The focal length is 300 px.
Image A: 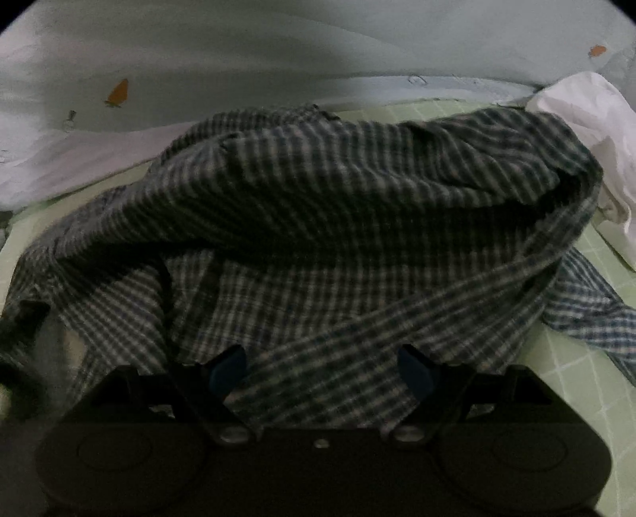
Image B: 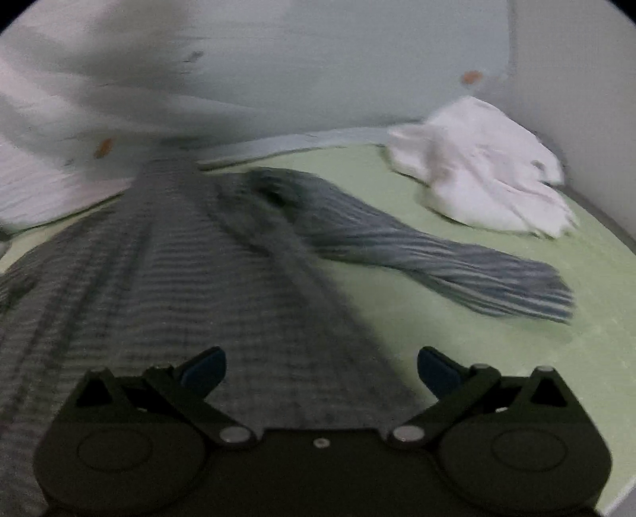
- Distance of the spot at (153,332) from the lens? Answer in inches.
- Around 9 in
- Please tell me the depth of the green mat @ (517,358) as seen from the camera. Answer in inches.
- Around 8 in
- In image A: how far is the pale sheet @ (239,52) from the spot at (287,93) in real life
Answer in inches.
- Around 4 in
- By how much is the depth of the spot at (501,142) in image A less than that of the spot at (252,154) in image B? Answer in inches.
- 16 in
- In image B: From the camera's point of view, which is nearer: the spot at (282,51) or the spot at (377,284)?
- The spot at (377,284)
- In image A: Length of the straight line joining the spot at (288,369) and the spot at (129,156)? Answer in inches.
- Around 16 in
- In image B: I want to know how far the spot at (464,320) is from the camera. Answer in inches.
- Around 9 in
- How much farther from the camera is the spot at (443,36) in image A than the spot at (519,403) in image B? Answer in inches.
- 9 in
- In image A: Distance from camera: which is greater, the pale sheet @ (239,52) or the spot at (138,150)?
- The spot at (138,150)
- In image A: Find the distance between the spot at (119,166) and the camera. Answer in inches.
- Around 13 in
